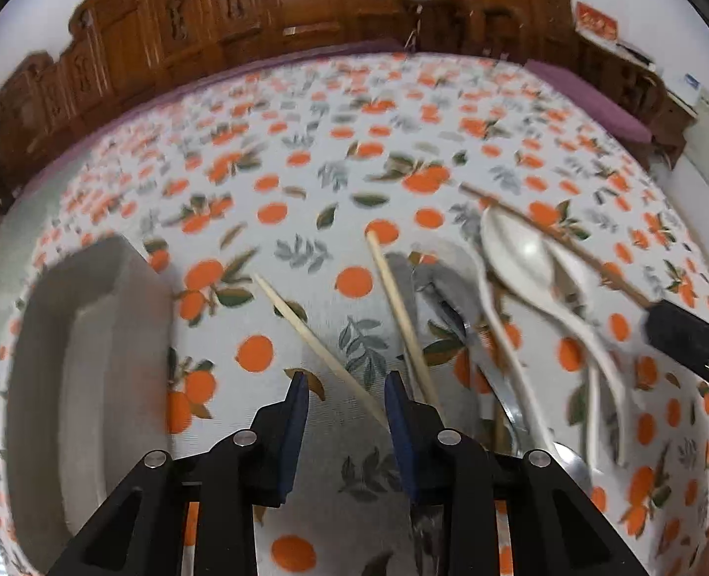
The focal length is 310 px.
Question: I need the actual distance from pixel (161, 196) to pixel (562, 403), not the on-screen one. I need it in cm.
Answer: 35.0 centimetres

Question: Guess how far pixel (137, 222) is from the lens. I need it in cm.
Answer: 22.5 centimetres

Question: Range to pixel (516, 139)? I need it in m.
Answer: 0.254 metres

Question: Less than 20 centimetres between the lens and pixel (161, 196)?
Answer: No

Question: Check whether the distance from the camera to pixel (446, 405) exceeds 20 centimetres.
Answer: No

